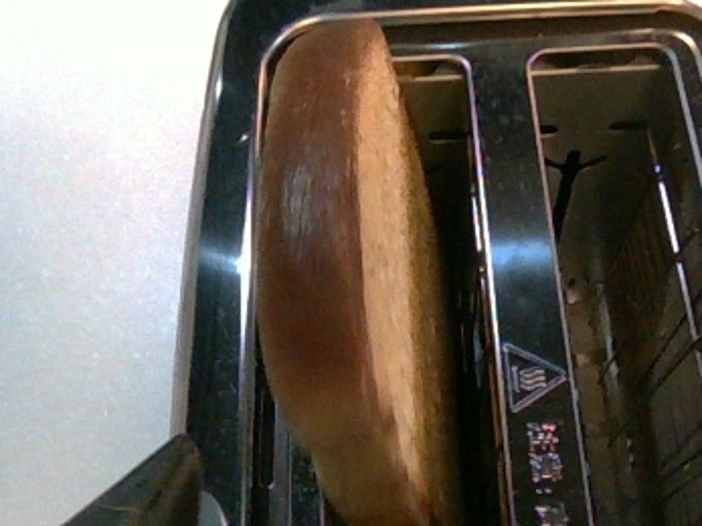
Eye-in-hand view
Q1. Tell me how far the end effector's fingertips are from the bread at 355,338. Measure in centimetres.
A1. The bread at 355,338 is 4.2 cm away.

